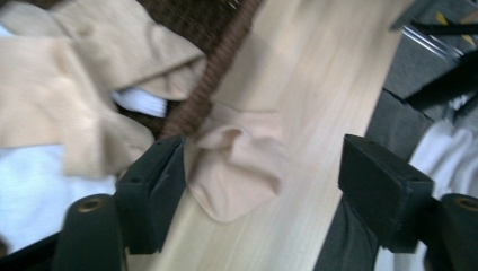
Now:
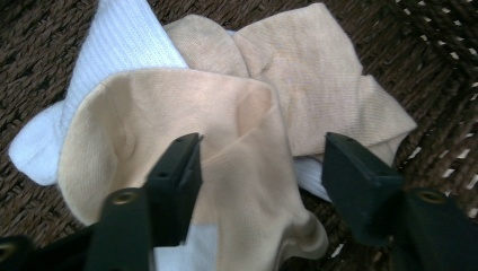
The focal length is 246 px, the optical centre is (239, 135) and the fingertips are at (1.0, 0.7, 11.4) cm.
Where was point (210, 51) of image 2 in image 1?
[31, 24]
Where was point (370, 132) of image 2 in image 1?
[165, 61]
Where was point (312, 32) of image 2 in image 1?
[111, 3]
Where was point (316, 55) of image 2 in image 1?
[116, 18]
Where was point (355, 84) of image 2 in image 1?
[145, 31]
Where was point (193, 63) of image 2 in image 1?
[18, 34]
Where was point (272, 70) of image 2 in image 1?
[89, 32]
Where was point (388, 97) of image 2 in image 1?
[176, 37]
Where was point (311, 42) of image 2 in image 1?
[111, 10]
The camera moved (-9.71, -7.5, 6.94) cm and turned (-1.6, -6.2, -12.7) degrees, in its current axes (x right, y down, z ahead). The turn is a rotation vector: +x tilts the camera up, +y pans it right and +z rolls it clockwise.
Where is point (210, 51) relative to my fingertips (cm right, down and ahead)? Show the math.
Match in image 1: (31, 24)
Lens distortion: small
With the camera's turn undone = (31, 24) rotated by (1.6, 6.2, 12.7) degrees = (98, -14)
Parallax in x = 98 - 210 = -112 px
Pixels from centre = 98 - 239 = -141 px
Depth = (focal length × move right - pixels from centre × move ahead) / parallax = (246 × (-9.71) - (-141) × 6.94) / (-112) = (-2388.66 - (-978.54)) / (-112) = -1410.12 / (-112) = 12.6 cm
Right of the camera = (x - centre x) × depth / focal length = (210 - 239) × 12.6 / 246 = -1.5 cm
Down from the camera = (y - centre y) × depth / focal length = (51 - 135) × 12.6 / 246 = -4.3 cm
From the fingertips = (right, down, depth) - fingertips = (-1.5, -4.3, 12.6) - (1.0, 0.7, 11.4) = (-2.5, -5.0, 1.2) cm
Between the fingers? no
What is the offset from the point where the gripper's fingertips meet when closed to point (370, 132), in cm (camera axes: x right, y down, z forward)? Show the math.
Match in image 1: (165, 61)
Lens distortion: small
With the camera's turn undone = (165, 61) rotated by (1.6, 6.2, 12.7) degrees = (211, 44)
Parallax in x = 211 - 370 = -159 px
Pixels from centre = 211 - 239 = -28 px
Depth = (focal length × move right - pixels from centre × move ahead) / parallax = (246 × (-9.71) - (-28) × 6.94) / (-159) = (-2388.66 - (-194.32)) / (-159) = -2194.34 / (-159) = 13.8 cm
Right of the camera = (x - centre x) × depth / focal length = (370 - 239) × 13.8 / 246 = 7.3 cm
Down from the camera = (y - centre y) × depth / focal length = (132 - 135) × 13.8 / 246 = -0.2 cm
From the fingertips = (right, down, depth) - fingertips = (7.3, -0.2, 13.8) - (1.0, 0.7, 11.4) = (6.3, -0.9, 2.4) cm
Between the fingers? no
